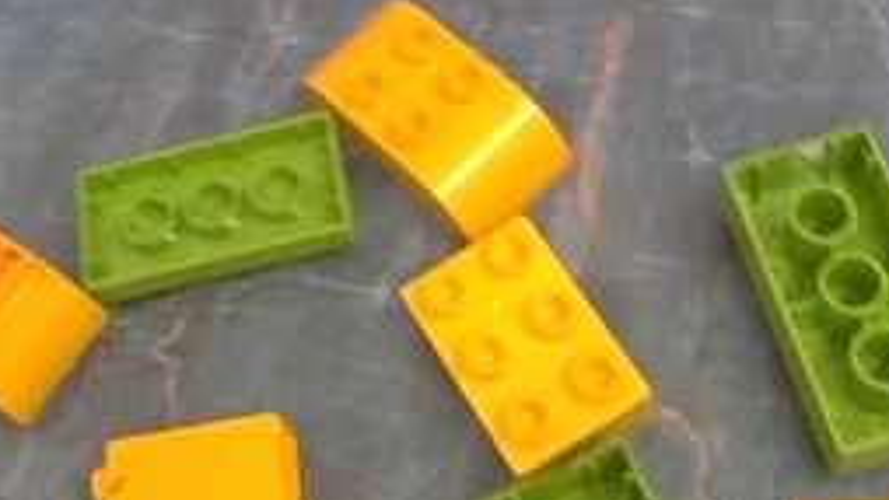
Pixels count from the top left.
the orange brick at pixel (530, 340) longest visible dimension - 0.048 m
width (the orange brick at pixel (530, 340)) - 0.032 m
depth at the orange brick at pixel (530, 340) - 0.282 m
